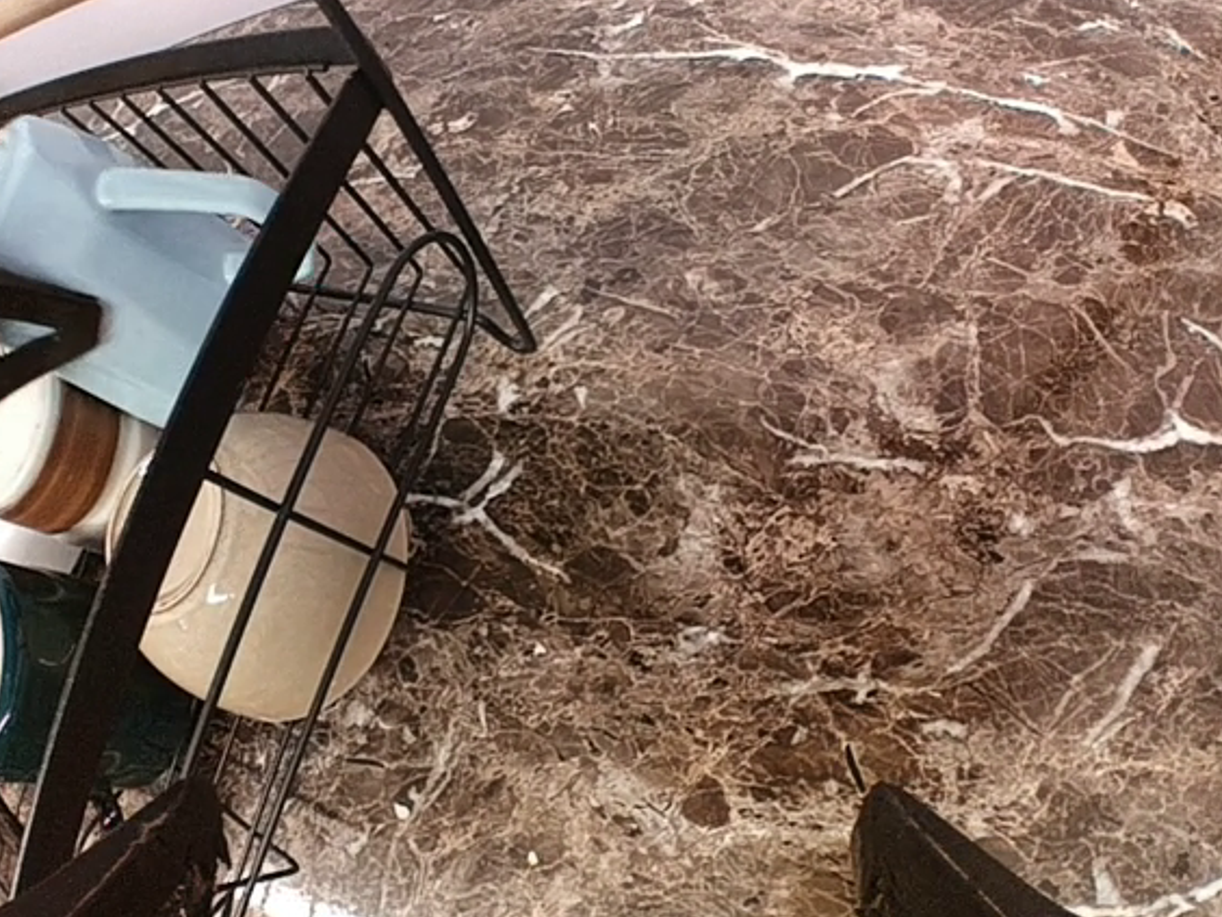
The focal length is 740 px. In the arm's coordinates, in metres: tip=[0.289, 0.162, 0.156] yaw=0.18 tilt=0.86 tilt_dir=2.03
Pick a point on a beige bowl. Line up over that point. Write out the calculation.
Beige bowl: pixel (347, 495)
Where the gripper would land: (680, 775)
Gap right in the image ≈ -0.092 m
Gap up in the image ≈ 0.088 m
Image right, in the arm's axes = (cos(yaw), sin(yaw)) = (cos(0.18), sin(0.18)) = (0.984, 0.179)
Image up, in the arm's axes = (-sin(yaw), cos(yaw)) = (-0.179, 0.984)
Move = gap right * image right + gap up * image up = -0.092 * (0.984, 0.179) + 0.088 * (-0.179, 0.984) = (-0.106, 0.070) m
New position = tip + move = (0.289, 0.162) + (-0.106, 0.070) = (0.183, 0.232) m
Distance to move = sqrt((-0.106)^2 + 0.070^2) = 0.127 m
Lined up already (within 0.02 m)? 0.127 >= 0.02, so no
